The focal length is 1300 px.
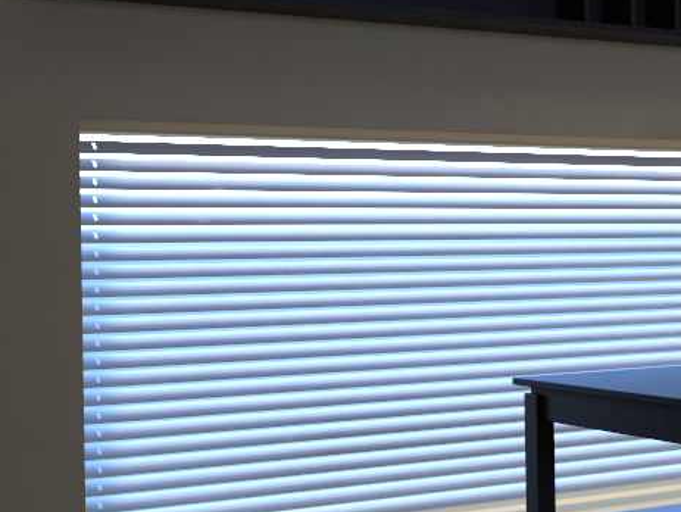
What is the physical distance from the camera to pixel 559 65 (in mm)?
4822

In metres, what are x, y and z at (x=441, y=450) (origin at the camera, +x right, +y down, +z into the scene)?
(0.39, 0.75, 4.99)

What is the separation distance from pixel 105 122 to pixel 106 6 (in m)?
0.36

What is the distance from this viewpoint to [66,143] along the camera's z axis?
3978 millimetres

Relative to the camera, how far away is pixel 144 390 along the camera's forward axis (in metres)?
4.47

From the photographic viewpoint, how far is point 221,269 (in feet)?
15.0

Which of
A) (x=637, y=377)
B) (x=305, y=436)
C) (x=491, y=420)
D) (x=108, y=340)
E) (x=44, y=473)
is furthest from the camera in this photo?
(x=491, y=420)

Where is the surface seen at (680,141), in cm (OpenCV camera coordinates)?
(135, -45, 516)

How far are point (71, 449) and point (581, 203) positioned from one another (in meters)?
2.37

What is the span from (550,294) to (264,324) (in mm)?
1257

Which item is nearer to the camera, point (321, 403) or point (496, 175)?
point (321, 403)

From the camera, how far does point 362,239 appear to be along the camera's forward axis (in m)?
4.82

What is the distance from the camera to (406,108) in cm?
452

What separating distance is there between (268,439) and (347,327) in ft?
1.68

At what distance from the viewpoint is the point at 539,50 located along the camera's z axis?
15.7 feet

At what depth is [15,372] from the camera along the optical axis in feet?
12.8

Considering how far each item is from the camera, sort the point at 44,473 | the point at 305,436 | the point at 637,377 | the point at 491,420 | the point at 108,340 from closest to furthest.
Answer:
1. the point at 637,377
2. the point at 44,473
3. the point at 108,340
4. the point at 305,436
5. the point at 491,420

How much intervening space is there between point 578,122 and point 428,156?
1.90 feet

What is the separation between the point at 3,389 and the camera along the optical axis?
12.8 ft

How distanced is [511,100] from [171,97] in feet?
4.25

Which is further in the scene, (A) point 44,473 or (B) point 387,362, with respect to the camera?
(B) point 387,362

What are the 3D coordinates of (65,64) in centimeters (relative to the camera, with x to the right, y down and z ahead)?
(-83, -58, 398)

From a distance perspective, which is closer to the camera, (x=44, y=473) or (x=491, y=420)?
(x=44, y=473)
